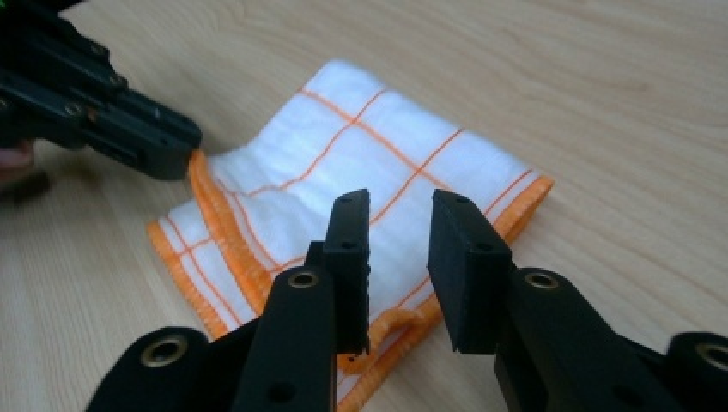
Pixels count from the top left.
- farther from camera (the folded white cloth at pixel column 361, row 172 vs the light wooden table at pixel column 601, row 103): the light wooden table
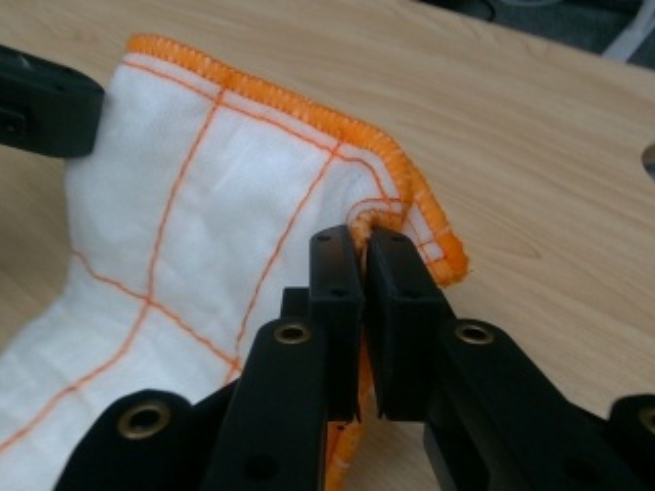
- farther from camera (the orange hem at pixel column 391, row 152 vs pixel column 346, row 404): the orange hem at pixel column 391, row 152
